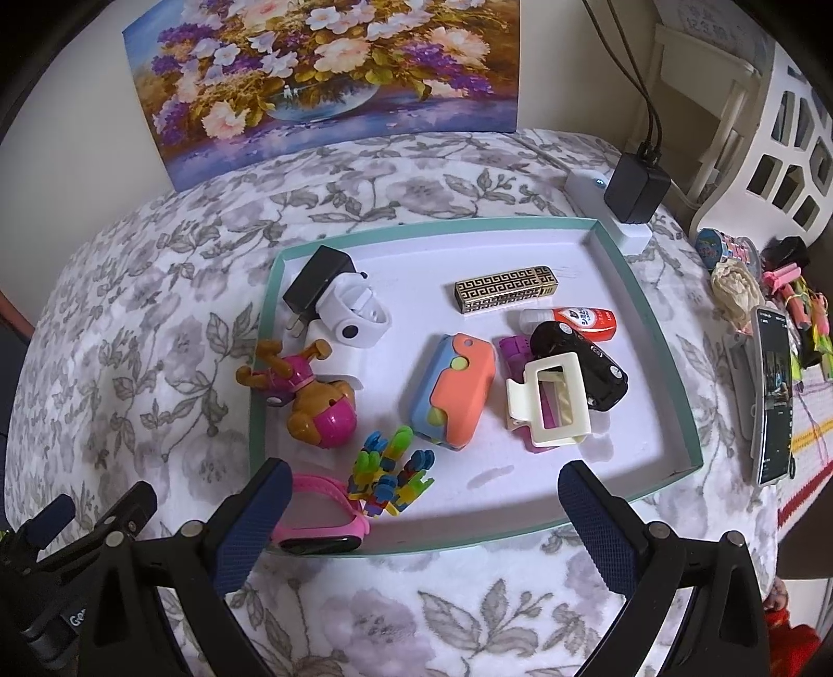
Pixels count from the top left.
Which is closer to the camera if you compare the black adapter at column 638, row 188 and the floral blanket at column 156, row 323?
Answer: the black adapter
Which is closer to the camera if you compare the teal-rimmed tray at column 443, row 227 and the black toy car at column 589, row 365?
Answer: the black toy car
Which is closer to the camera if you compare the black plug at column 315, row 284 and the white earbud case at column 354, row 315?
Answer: the white earbud case
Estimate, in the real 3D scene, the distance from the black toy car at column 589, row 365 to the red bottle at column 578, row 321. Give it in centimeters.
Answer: 3.9cm
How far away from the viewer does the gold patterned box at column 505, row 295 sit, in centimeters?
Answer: 22.7cm
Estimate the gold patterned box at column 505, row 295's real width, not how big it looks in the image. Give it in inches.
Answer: 1.0in
